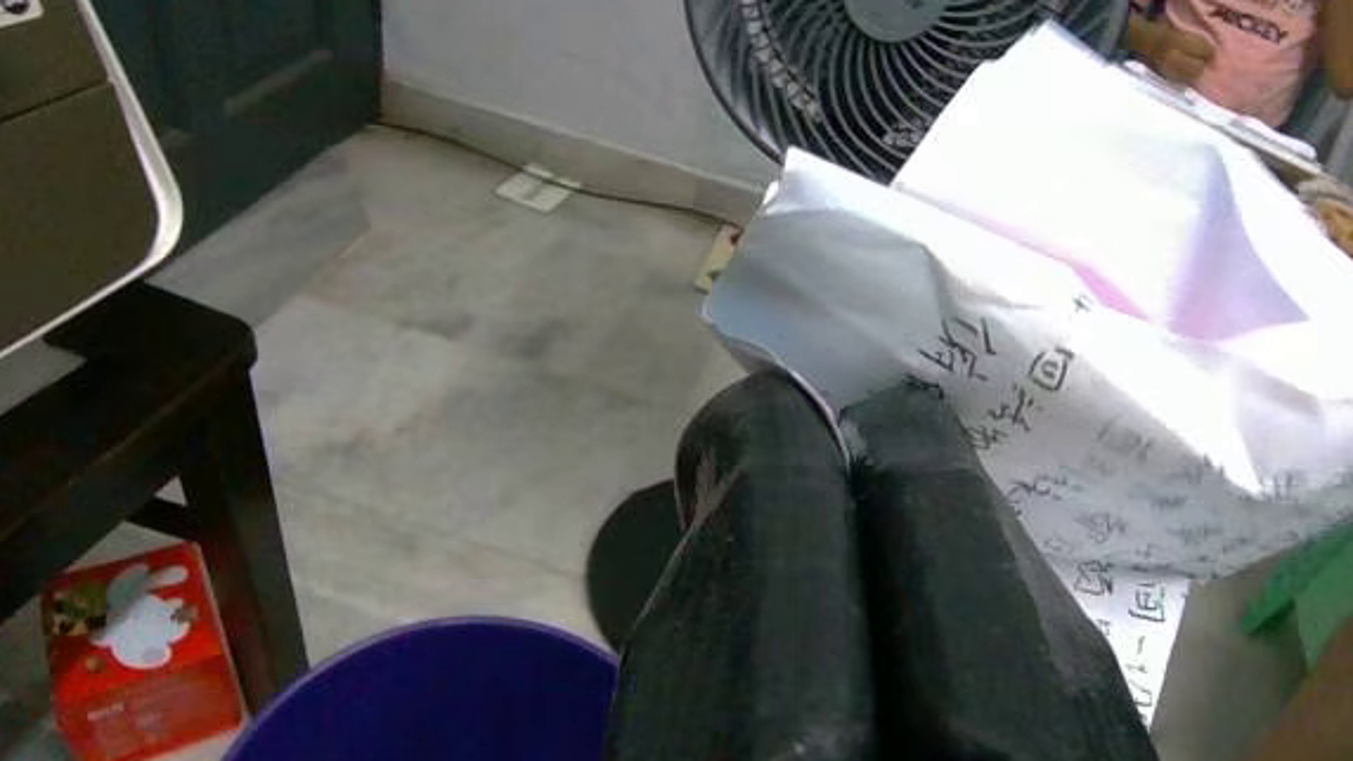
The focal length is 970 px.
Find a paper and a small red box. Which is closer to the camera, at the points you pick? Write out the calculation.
Paper: pixel (1179, 379), depth ≈ 9.1 cm
Small red box: pixel (143, 674), depth ≈ 73.3 cm
Depths: 9.1 < 73.3
Answer: paper
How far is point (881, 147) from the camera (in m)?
0.592
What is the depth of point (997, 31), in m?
0.546
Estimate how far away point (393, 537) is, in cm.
98.4
